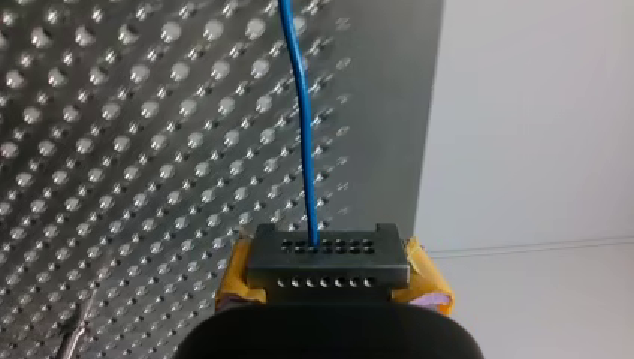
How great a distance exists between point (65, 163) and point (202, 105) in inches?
3.45

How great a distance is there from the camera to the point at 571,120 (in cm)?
102.6

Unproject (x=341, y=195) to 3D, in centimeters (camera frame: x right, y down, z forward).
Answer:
(1.4, 0.2, 28.4)

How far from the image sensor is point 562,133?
1046 millimetres

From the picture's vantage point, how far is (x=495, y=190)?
1.140 metres

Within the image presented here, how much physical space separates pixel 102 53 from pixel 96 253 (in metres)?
0.140

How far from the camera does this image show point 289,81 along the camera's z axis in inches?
9.32

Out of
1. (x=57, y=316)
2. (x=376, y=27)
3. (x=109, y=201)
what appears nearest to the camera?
(x=376, y=27)

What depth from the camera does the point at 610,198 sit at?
1192mm

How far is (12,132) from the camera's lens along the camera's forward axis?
0.788 ft

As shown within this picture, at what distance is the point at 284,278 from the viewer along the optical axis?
0.115m

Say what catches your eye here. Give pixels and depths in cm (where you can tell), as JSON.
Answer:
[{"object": "black perforated block", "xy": [329, 253], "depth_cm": 11.9}, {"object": "blue cable", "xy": [302, 127]}]

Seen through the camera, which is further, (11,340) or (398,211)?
(11,340)

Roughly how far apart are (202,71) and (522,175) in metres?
1.051

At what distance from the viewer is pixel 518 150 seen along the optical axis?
106.6cm

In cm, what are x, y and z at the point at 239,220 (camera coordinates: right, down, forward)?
(-5.1, 1.8, 29.0)

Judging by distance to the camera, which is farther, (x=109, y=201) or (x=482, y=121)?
(x=482, y=121)

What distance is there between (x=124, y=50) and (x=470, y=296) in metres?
1.091
